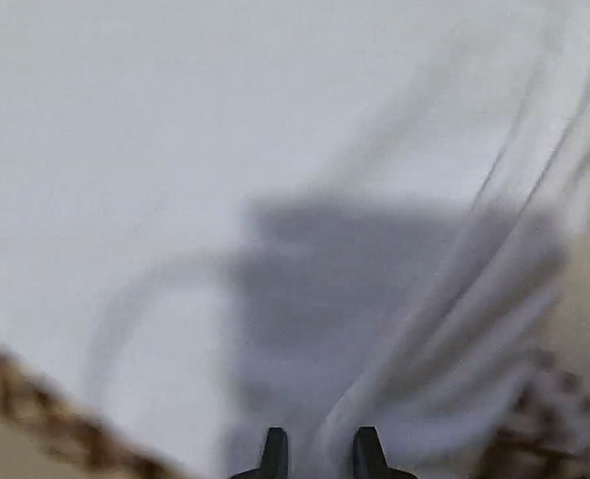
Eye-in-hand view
For this image, determine the depth of pixel (83,267).
A: 76 mm
B: 156 mm
C: 37 mm
Answer:
B: 156 mm
Kindly provide the distance between the white garment at pixel (247,136) and pixel (78,377).
A: 56 mm
B: 124 mm
Answer:
B: 124 mm
Pixel (44,373) is how far from pixel (339,369)?
A: 271 mm
B: 131 mm
C: 558 mm
Answer:
B: 131 mm
what's the real distance pixel (267,127) to pixel (83,267)
A: 226 mm
B: 63 mm
C: 97 mm
D: 148 mm
Answer:
C: 97 mm
the camera and the white garment at pixel (247,136) less than 100 mm apart?
A: No
B: Yes
Answer:
A: No
